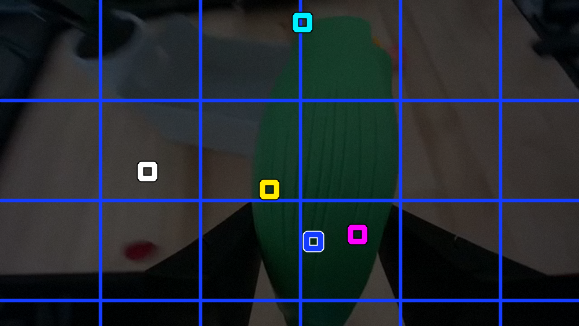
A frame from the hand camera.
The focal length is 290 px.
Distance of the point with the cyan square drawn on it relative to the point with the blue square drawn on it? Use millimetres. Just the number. 457
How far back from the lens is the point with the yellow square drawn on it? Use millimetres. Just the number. 77
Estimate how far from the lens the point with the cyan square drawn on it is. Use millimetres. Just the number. 460
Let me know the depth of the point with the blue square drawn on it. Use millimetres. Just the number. 76
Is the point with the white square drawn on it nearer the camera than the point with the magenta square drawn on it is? nope
